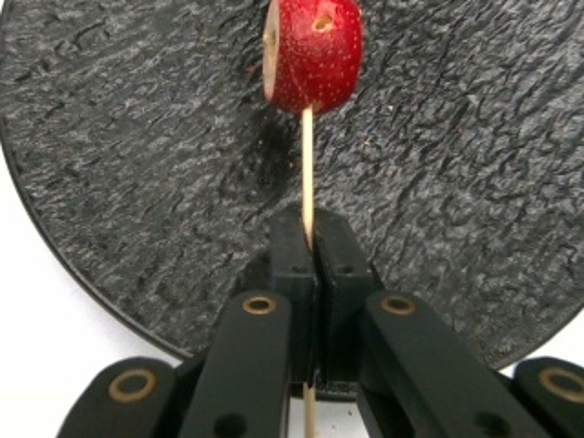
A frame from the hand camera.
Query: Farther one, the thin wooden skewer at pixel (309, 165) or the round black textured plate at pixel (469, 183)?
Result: round black textured plate
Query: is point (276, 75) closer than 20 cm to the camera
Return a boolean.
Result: true
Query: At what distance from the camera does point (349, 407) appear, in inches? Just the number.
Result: 4.7
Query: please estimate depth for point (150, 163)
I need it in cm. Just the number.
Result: 11.6
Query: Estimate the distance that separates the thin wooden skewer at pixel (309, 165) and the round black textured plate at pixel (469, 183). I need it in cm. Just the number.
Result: 6.7
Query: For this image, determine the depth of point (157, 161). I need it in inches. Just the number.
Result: 4.6
